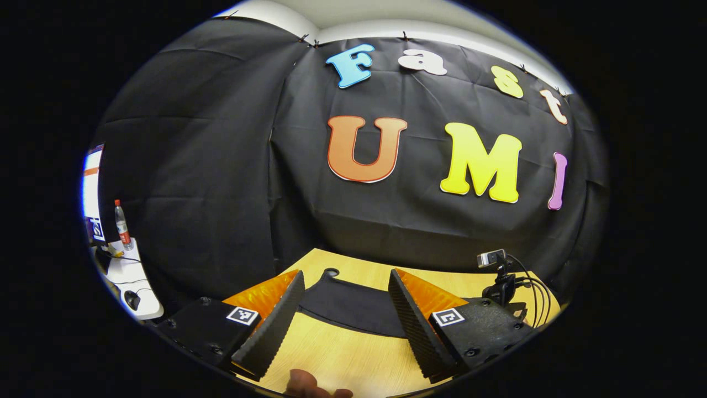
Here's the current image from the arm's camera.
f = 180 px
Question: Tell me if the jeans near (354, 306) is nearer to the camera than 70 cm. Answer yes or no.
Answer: yes

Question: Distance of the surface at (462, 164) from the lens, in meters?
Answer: 0.512 m

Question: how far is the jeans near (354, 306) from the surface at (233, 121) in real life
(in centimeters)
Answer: 86.3 cm

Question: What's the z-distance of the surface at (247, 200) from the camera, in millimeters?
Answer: 680 mm

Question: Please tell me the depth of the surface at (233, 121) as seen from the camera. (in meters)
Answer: 0.545 m

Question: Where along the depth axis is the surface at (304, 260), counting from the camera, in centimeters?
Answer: 58.8 cm

